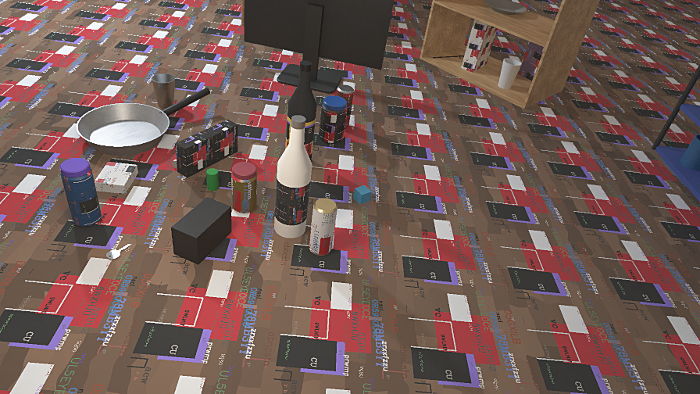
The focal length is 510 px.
Could you estimate how far the point at (92,125) is from the camera?
A: 1.45 m
B: 2.07 m
A: 1.45 m
what depth is the jar at (333,119) at
A: 2.46 m
B: 1.51 m
C: 4.01 m
B: 1.51 m
Work out how far the cup at (164,89) is from the jar at (333,119).
A: 0.53 m
B: 1.01 m
A: 0.53 m
depth of the point at (195,149)
A: 1.32 m
B: 13.73 m
C: 6.28 m
D: 2.88 m
A: 1.32 m
Is the separation between the box at (206,148) and the camera under 3 m?
A: Yes
B: No
A: Yes
Distance from camera to the cup at (164,89) minus distance to the cylinder at (212,179): what is it?
A: 0.58 m
B: 0.27 m
C: 0.13 m
D: 1.22 m
B: 0.27 m
How far does the point at (394,55) lie from the point of view of this shot?
A: 5.70 m
B: 2.21 m
C: 9.15 m
D: 3.55 m
B: 2.21 m
